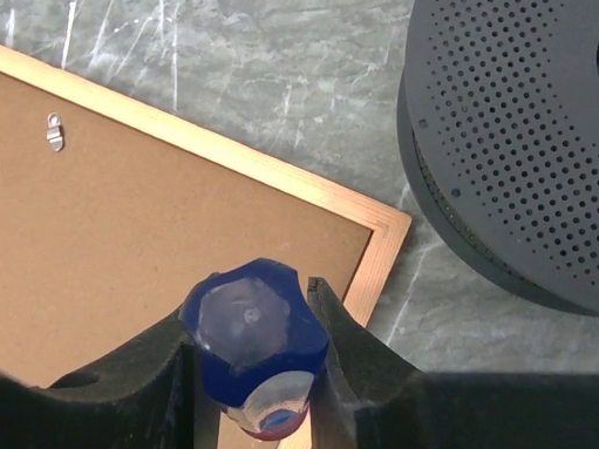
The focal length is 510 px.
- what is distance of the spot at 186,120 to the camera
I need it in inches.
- 11.2in
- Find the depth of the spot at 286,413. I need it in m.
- 0.108m
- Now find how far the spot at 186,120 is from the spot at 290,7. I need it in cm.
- 8.6cm
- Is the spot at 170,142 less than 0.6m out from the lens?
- Yes
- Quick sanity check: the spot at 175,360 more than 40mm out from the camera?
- Yes
